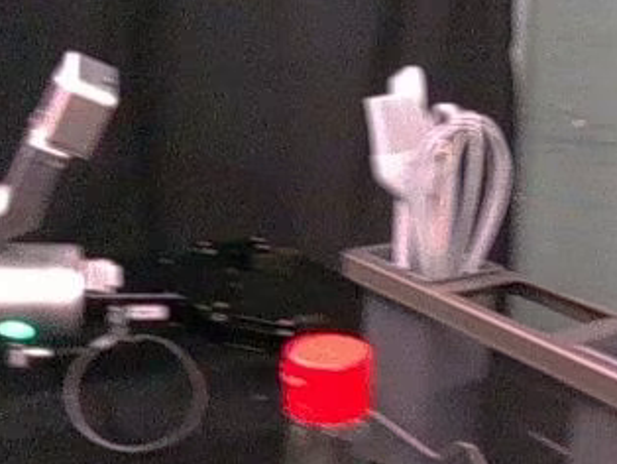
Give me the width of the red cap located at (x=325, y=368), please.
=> 0.030 meters.
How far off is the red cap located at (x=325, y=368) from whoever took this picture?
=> 0.254 meters.
